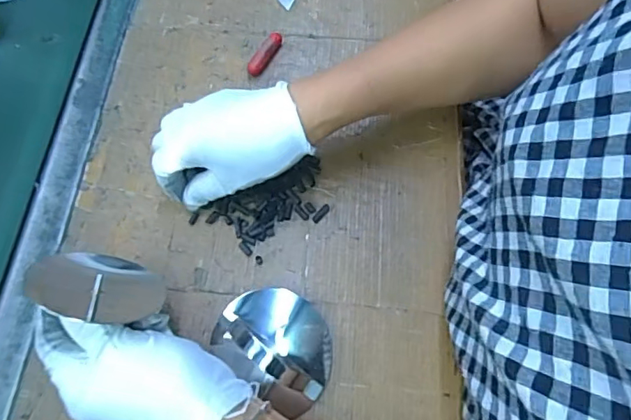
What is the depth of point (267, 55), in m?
0.468
